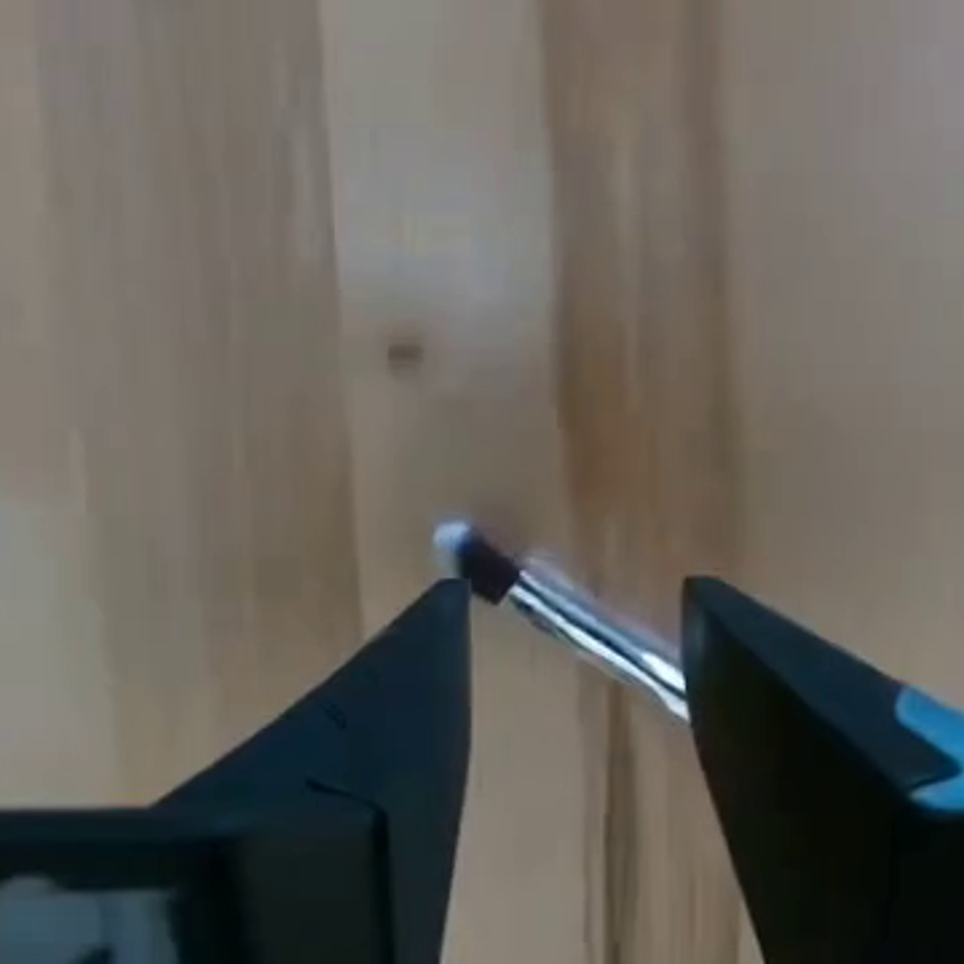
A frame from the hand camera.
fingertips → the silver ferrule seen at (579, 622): 0.1 inches
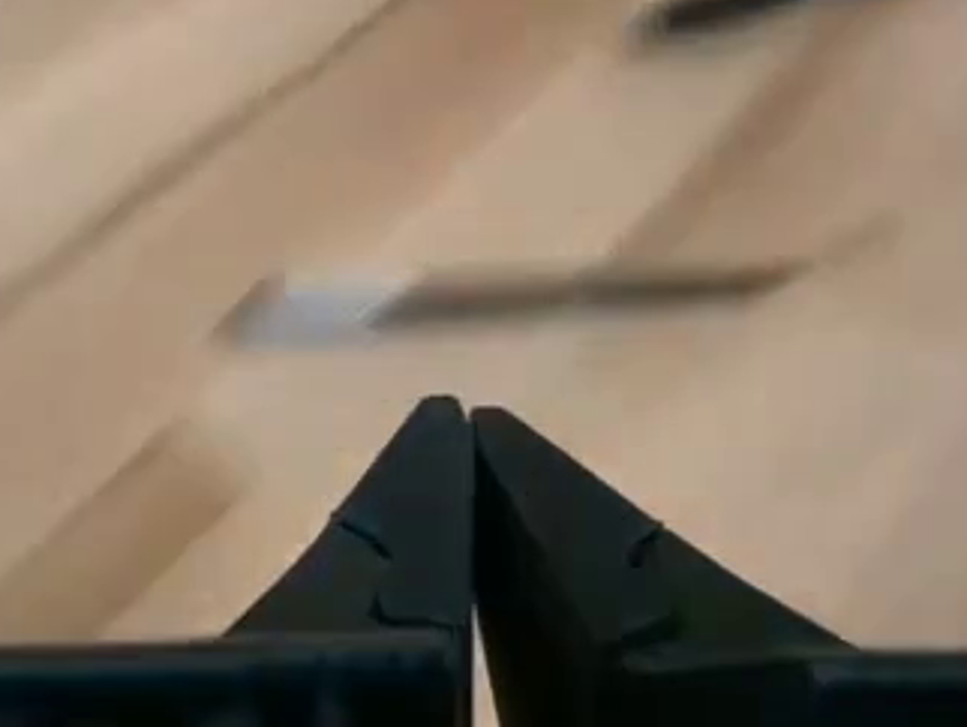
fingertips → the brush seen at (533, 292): 4.6 inches
